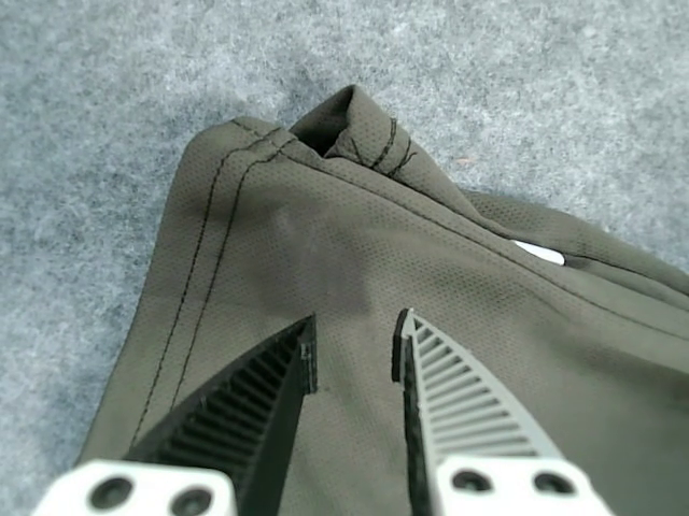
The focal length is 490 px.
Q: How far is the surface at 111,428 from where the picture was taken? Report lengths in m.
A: about 0.139 m
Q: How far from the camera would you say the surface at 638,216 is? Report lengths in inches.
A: about 6.4 in
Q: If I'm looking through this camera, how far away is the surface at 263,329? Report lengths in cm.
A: about 14.0 cm
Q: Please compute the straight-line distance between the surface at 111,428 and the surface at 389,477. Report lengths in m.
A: about 0.081 m
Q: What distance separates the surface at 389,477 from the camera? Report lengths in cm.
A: about 14.5 cm
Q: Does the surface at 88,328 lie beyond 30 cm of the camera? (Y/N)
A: N
